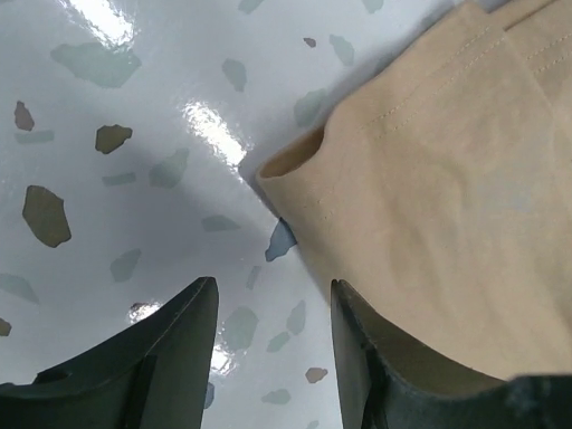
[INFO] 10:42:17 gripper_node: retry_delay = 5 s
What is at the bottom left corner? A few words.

A black gripper finger

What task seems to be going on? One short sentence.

The gripper seems to be about to grasp or handle a piece of fabric.

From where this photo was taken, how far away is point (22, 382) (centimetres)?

15.2 cm.

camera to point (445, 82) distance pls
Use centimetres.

18.3 cm.

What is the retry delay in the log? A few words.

5 s

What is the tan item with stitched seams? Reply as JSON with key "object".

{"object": "piece of fabric, perhaps a garment"}

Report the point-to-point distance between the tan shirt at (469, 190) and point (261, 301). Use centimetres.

10.8 cm.

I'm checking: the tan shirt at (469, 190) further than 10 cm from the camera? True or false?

True.

